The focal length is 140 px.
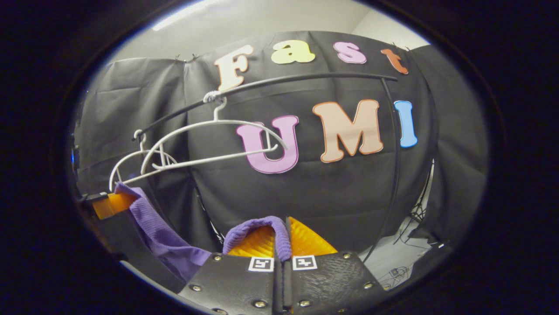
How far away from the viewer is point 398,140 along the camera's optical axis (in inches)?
10.94

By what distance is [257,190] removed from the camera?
70.2 cm

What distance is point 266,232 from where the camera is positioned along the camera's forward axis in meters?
0.10

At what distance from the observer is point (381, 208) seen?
0.64 metres

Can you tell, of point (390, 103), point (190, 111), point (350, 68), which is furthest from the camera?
point (190, 111)

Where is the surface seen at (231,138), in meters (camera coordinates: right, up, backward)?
(-0.251, 0.129, -0.672)

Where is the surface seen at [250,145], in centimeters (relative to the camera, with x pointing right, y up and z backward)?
(-14.8, 8.3, -67.1)

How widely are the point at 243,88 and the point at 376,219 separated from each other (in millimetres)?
1005

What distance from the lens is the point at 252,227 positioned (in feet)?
0.35

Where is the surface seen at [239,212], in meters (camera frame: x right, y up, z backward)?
(-0.234, -0.335, -0.734)

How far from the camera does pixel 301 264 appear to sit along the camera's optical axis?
5.8cm

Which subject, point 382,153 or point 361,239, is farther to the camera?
point 361,239

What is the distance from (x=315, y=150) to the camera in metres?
0.63

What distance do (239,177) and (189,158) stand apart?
339 mm

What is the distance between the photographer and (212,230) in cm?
72.6

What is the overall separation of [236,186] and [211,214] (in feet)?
1.05

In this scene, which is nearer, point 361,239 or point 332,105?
point 332,105

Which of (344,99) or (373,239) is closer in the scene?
(344,99)

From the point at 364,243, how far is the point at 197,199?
3.880 feet

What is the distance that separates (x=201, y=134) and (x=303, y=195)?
672mm

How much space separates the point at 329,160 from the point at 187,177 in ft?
2.52

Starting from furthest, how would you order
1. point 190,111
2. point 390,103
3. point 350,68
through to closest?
point 190,111 > point 350,68 > point 390,103

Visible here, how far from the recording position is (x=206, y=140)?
68.8 centimetres
